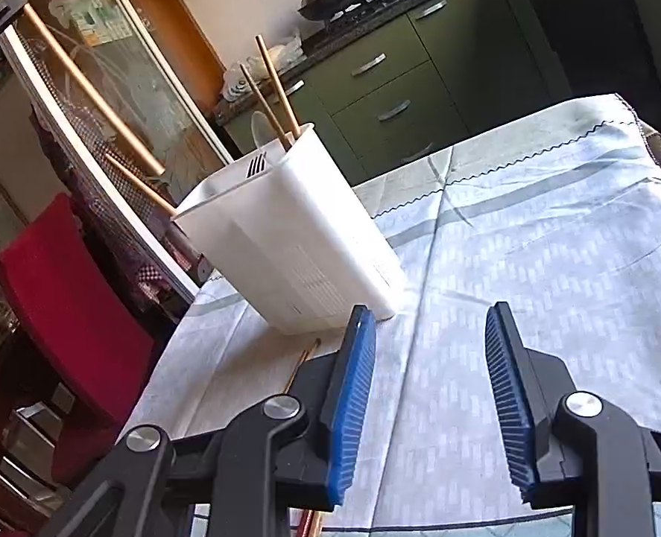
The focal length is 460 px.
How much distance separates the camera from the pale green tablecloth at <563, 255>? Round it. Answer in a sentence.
The pale green tablecloth at <563, 255> appears at a camera distance of 30 cm.
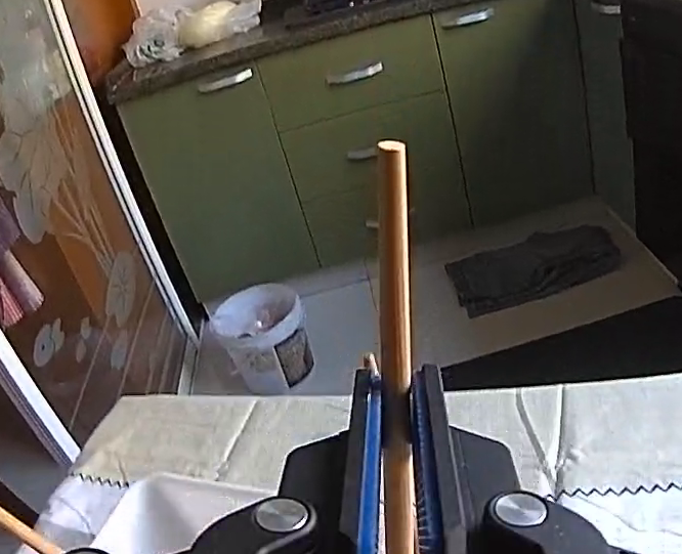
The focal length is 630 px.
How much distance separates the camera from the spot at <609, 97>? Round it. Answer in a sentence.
The spot at <609, 97> appears at a camera distance of 149 cm.
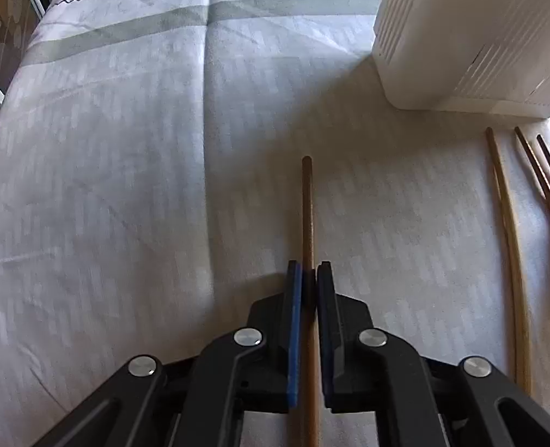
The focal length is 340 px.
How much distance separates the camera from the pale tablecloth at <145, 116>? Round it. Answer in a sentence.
The pale tablecloth at <145, 116> appears at a camera distance of 15 cm.
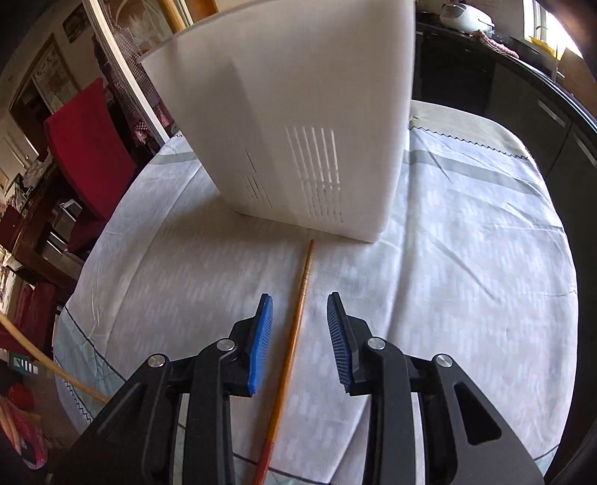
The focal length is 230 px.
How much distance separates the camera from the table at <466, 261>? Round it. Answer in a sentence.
The table at <466, 261> appears at a camera distance of 14 cm.
